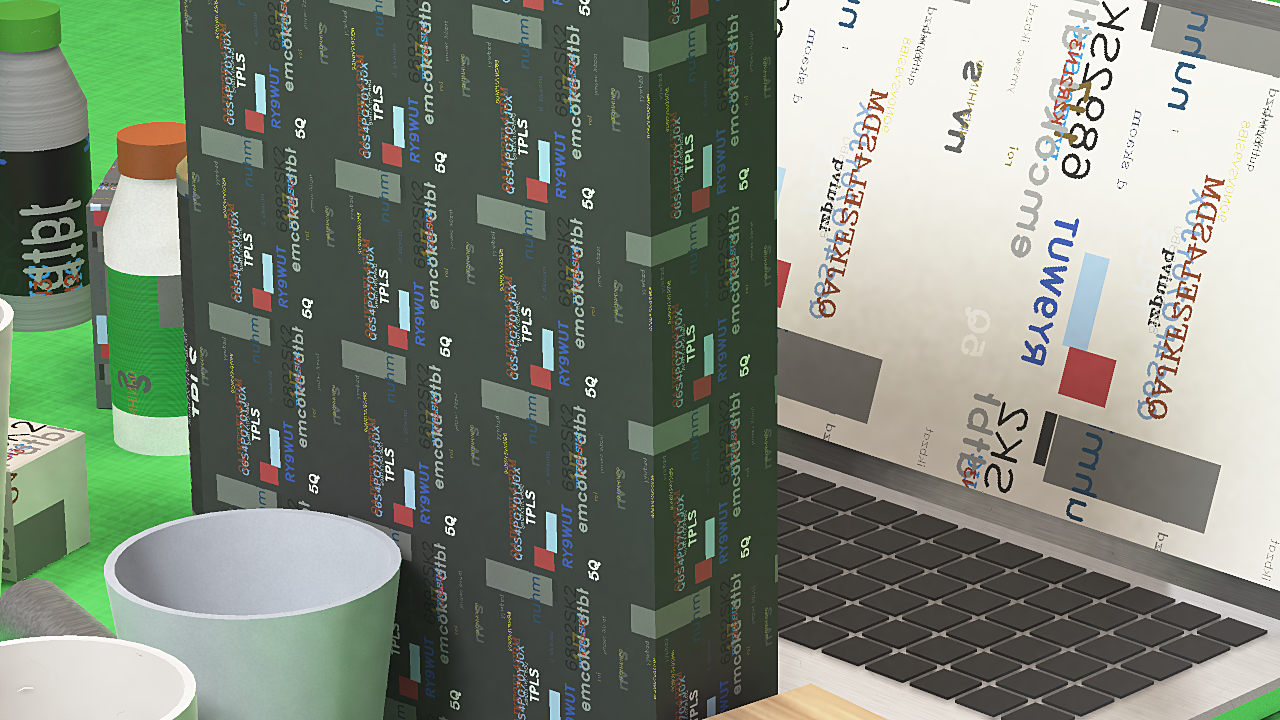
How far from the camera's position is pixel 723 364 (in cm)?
128.4

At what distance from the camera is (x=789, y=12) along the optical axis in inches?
64.77

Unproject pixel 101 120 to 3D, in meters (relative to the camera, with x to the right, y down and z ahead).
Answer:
(-0.245, -0.109, 2.078)

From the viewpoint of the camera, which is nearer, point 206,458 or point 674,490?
point 674,490

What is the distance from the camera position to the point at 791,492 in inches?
62.57

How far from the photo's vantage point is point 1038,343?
155.4cm

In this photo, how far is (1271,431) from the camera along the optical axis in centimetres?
148.6

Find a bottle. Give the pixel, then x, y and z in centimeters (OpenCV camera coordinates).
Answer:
(146, 293), at (-17.8, -2.4, 164.6)

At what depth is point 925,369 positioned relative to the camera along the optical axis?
1.587 meters

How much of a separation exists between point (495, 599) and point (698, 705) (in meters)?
0.068

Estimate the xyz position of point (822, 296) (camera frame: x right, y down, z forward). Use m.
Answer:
(0.065, -0.023, 1.622)

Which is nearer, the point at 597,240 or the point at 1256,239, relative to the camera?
the point at 597,240

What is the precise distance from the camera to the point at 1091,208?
5.067ft

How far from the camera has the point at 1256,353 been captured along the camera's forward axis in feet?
4.898

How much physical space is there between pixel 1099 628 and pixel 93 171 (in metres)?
0.679

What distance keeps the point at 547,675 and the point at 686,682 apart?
43 mm

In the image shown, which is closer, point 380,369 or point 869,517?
point 380,369

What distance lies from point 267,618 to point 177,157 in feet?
1.290
